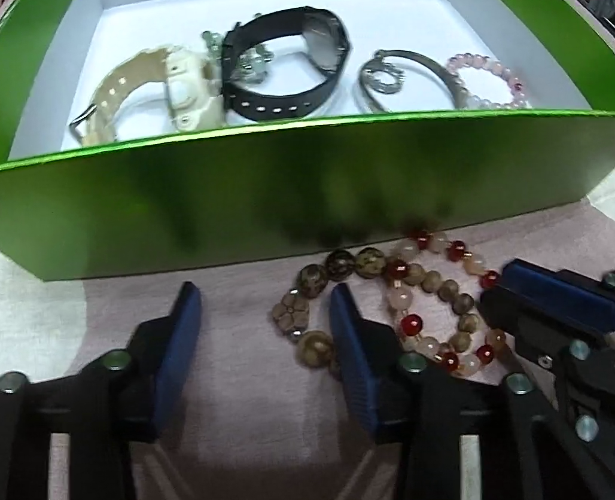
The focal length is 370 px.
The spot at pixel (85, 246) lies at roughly 3.9 in from the camera.
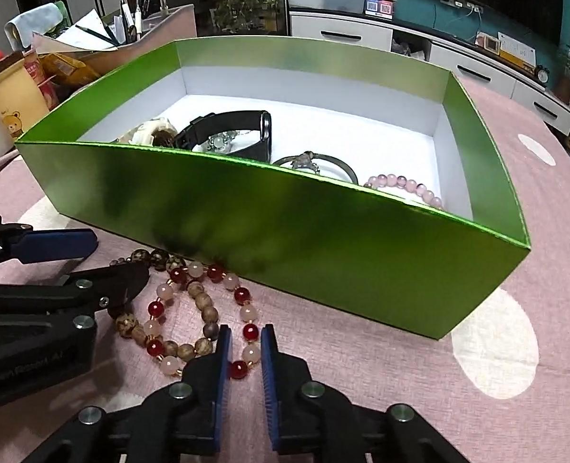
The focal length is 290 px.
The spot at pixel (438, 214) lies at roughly 3.0 in from the camera.
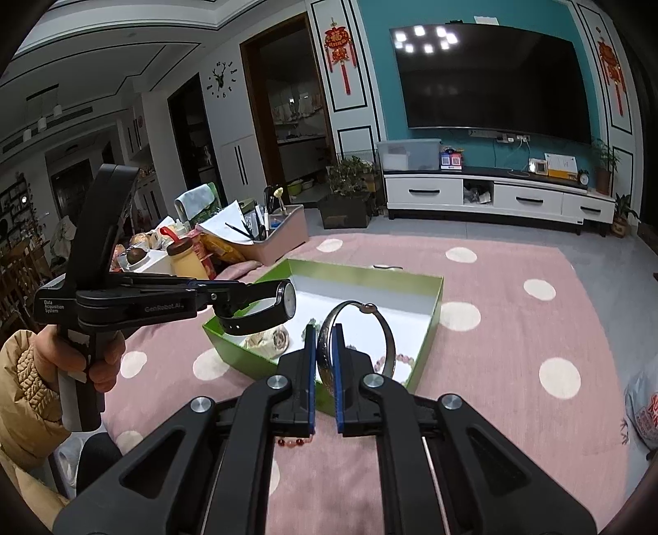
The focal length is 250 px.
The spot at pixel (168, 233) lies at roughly 18.5 in from the camera.
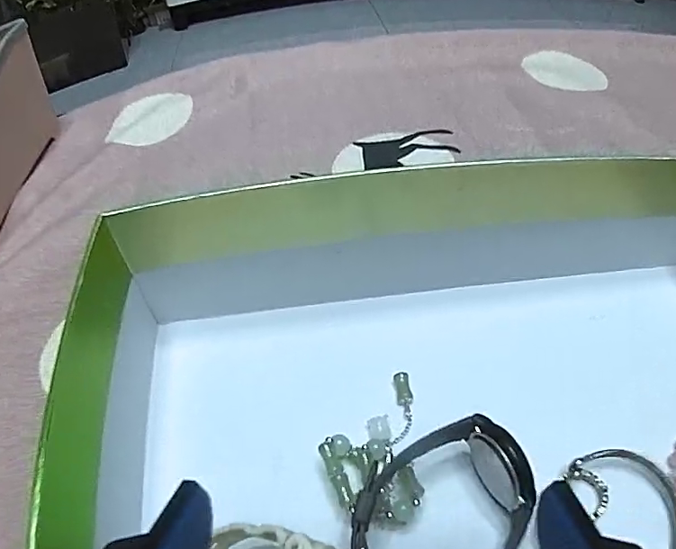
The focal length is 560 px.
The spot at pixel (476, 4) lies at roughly 62.5 in from the camera.
